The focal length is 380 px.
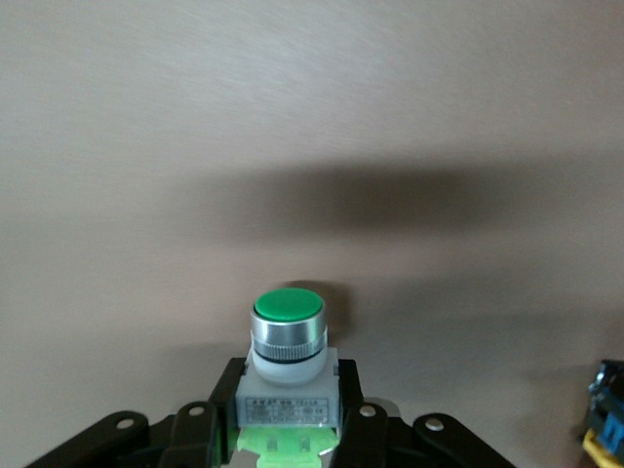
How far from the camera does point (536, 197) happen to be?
147 millimetres

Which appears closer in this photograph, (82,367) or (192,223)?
(192,223)

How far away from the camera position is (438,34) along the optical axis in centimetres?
13.2

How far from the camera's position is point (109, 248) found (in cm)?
16.4

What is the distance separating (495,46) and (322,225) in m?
0.09

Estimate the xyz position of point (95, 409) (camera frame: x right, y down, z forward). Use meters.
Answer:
(-0.113, 0.088, 0.192)

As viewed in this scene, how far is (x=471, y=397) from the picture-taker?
0.18 metres

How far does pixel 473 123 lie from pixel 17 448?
0.28 meters

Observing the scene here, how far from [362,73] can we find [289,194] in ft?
0.17

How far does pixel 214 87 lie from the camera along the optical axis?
0.14m

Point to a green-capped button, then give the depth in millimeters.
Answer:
[288,317], 129 millimeters

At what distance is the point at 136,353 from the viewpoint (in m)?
0.18

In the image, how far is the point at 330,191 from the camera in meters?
0.15

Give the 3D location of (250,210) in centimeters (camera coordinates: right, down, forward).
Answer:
(-2.7, -1.2, 15.5)

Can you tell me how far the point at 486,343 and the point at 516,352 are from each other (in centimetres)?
1.5

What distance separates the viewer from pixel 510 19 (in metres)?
0.13

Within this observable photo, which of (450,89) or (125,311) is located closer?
(450,89)

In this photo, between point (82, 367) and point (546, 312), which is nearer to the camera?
point (546, 312)
